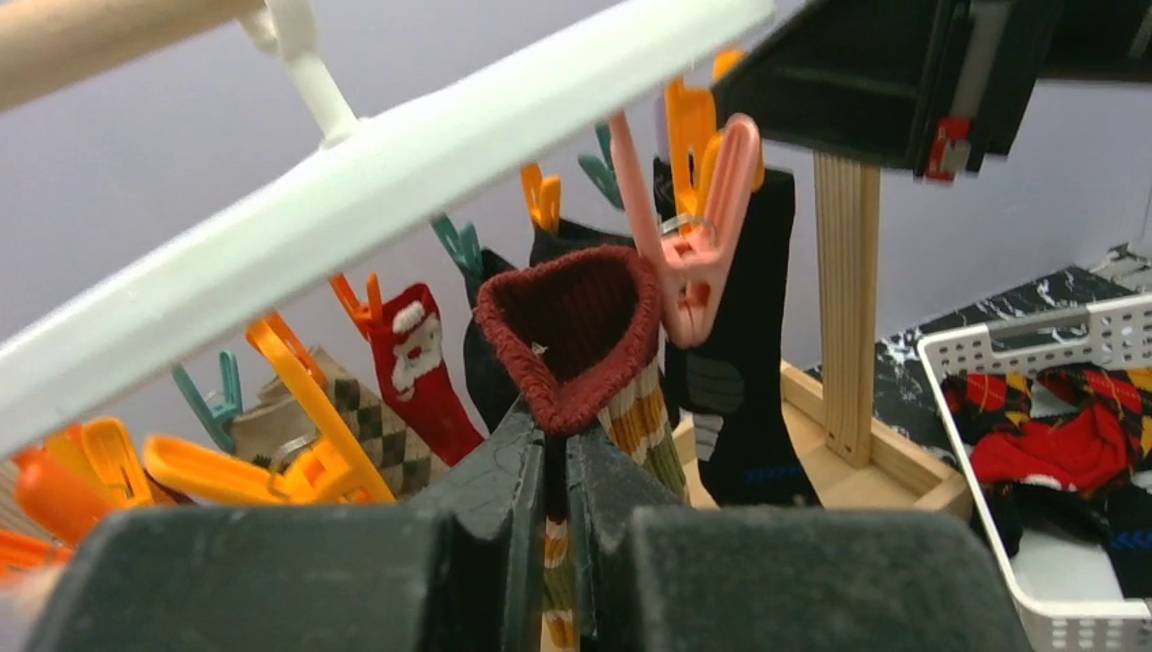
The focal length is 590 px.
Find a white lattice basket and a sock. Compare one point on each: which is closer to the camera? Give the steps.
White lattice basket: pixel (1077, 617), depth ≈ 37.4 cm
Sock: pixel (417, 393), depth ≈ 44.7 cm
Compare the depths: 37.4 < 44.7
Closer: white lattice basket
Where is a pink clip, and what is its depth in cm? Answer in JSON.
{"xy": [689, 318], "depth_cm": 15.6}
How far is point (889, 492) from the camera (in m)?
0.558
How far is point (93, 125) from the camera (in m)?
0.493
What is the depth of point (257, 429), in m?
0.345
